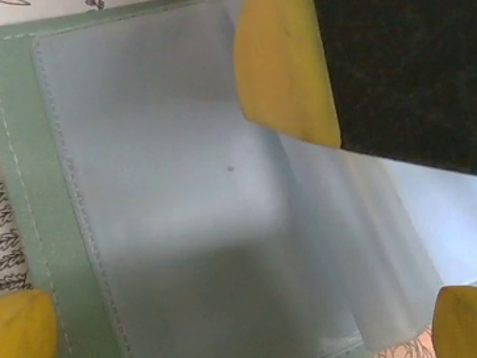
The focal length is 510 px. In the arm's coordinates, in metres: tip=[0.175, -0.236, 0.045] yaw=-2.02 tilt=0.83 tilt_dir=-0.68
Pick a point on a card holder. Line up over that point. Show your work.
Card holder: at (157, 202)
Spot straight below the gripper: (219, 310)
Error right in the image ≈ -0.015 m
Error up in the image ≈ 0.025 m
Image right, in the arm's axes = (cos(yaw), sin(yaw)) = (cos(-2.02), sin(-2.02)) = (-0.434, -0.901)
Image up, in the arm's axes = (-sin(yaw), cos(yaw)) = (0.901, -0.434)
Move = error right * image right + error up * image up = -0.015 * (-0.434, -0.901) + 0.025 * (0.901, -0.434) = (0.029, 0.003) m
Goal = tip + move = (0.175, -0.236) + (0.029, 0.003) = (0.204, -0.233) m
Length of the move = sqrt(0.029^2 + 0.003^2) = 0.029 m
Already lined up (within 0.02 m)? 0.029 >= 0.02, so no
